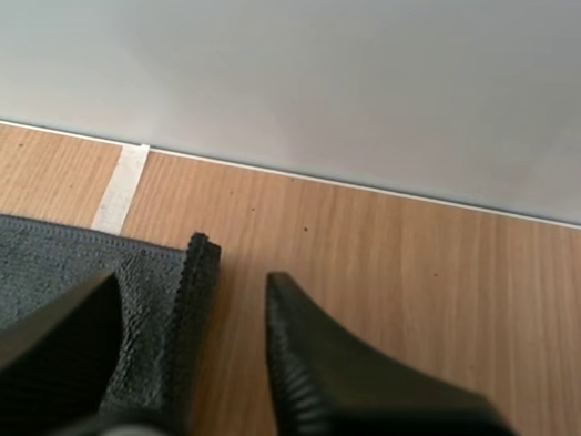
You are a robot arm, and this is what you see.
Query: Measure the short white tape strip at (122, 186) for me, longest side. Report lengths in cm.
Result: 3.6 cm
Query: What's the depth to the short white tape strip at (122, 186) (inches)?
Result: 6.6 in
